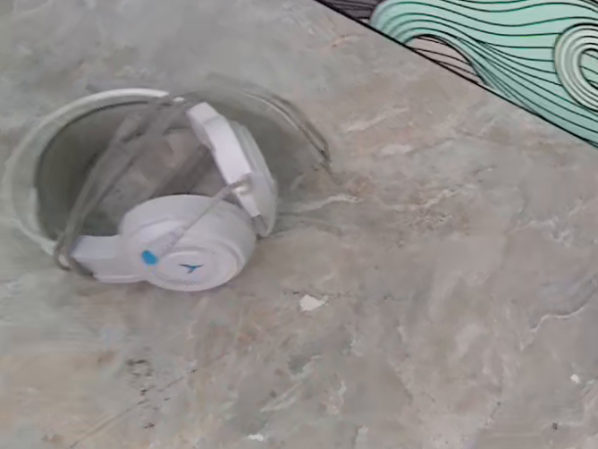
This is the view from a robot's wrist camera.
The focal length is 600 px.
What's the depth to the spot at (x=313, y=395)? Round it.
Approximately 52 cm.

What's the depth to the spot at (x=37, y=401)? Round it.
Approximately 55 cm.

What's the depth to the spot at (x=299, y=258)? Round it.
Approximately 59 cm.

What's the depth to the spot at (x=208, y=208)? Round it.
Approximately 51 cm.

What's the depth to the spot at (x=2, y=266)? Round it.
Approximately 61 cm.

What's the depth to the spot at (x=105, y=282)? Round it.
Approximately 58 cm.

